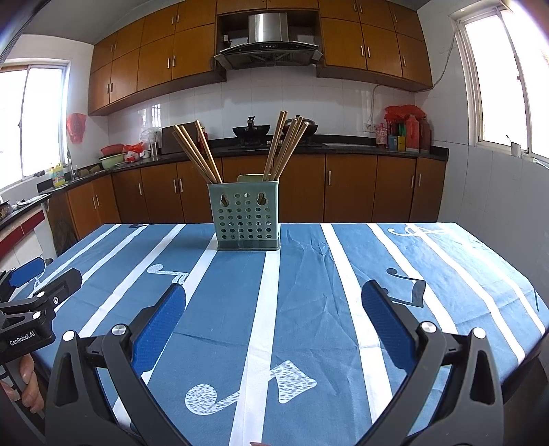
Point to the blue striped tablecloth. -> 302,274
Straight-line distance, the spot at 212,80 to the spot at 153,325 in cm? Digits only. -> 221.3
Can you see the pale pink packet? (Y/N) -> N
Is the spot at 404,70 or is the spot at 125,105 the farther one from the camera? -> spot at 125,105
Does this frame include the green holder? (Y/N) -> Y
